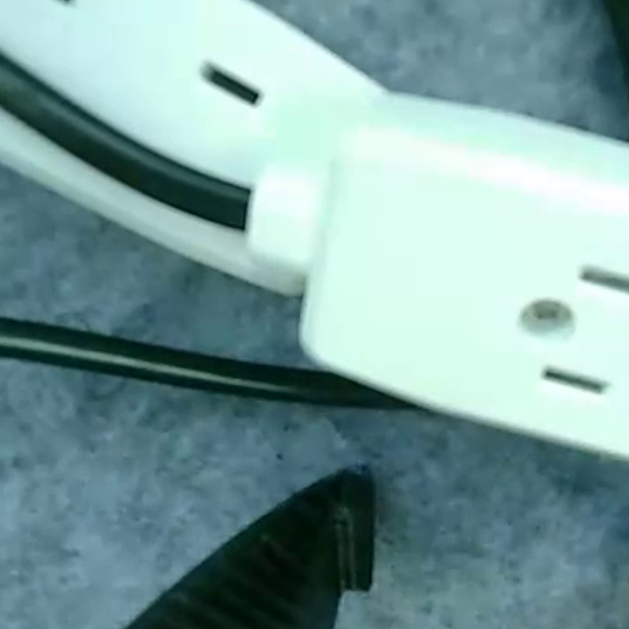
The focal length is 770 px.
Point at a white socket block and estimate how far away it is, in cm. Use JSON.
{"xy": [549, 311], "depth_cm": 9.0}
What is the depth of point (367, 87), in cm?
10.1
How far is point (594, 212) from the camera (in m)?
0.084
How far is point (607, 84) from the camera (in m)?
0.120
